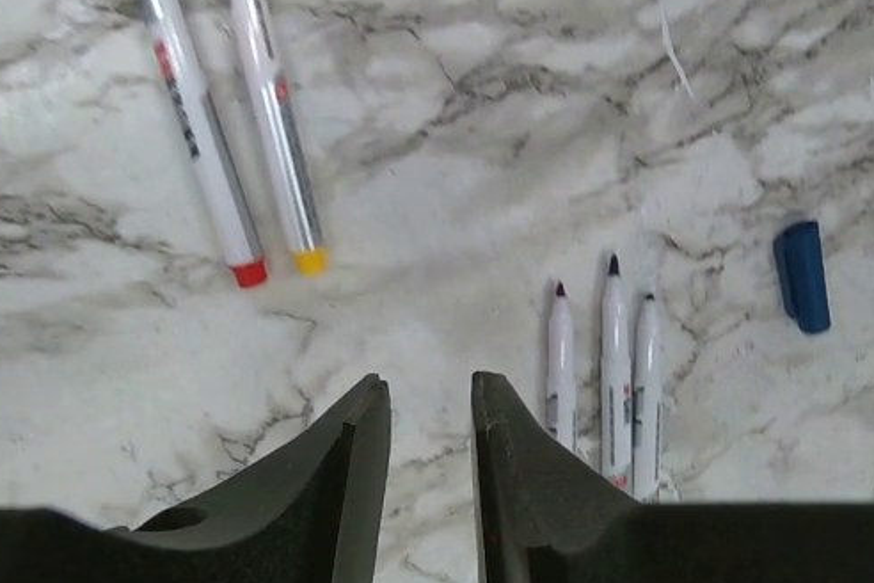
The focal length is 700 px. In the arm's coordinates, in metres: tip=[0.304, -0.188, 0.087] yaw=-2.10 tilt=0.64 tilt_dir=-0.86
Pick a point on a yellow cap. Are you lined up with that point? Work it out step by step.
Yellow cap: pixel (311, 260)
Where the gripper would land, going straight down: (383, 299)
Error right in the image ≈ -0.022 m
Error up in the image ≈ 0.015 m
Image right, in the arm's axes = (cos(yaw), sin(yaw)) = (cos(-2.10), sin(-2.10)) = (-0.505, -0.863)
Image up, in the arm's axes = (-sin(yaw), cos(yaw)) = (0.863, -0.505)
Move = error right × image right + error up × image up = -0.022 × (-0.505, -0.863) + 0.015 × (0.863, -0.505) = (0.024, 0.011) m
New position = tip + move = (0.304, -0.188) + (0.024, 0.011) = (0.328, -0.177) m
Distance to move = √(0.024² + 0.011²) = 0.026 m
Lined up (within 0.02 m)? 0.026 ≥ 0.02, so no
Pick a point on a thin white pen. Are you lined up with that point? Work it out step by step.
Thin white pen: pixel (647, 343)
Where the gripper would land, going straight down: (383, 299)
Error right in the image ≈ 0.089 m
Error up in the image ≈ -0.021 m
Image right, in the arm's axes = (cos(yaw), sin(yaw)) = (cos(-2.10), sin(-2.10)) = (-0.505, -0.863)
Image up, in the arm's axes = (-sin(yaw), cos(yaw)) = (0.863, -0.505)
Move = error right × image right + error up × image up = 0.089 × (-0.505, -0.863) + (-0.021) × (0.863, -0.505) = (-0.063, -0.066) m
New position = tip + move = (0.304, -0.188) + (-0.063, -0.066) = (0.241, -0.254) m
Distance to move = √((-0.063)² + (-0.066)²) = 0.091 m
Lined up (within 0.02 m)? 0.091 ≥ 0.02, so no
